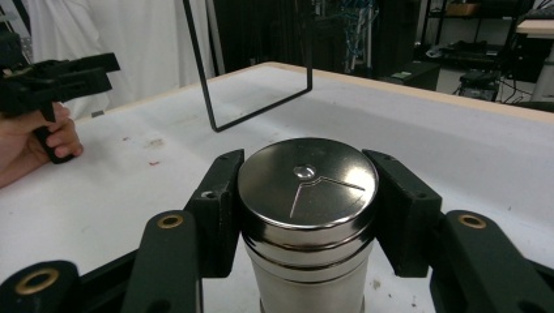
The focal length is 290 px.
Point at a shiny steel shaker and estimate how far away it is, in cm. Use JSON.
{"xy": [309, 178], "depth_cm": 8.3}
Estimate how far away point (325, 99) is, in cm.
45.3
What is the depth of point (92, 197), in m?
0.282
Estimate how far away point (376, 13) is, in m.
2.190
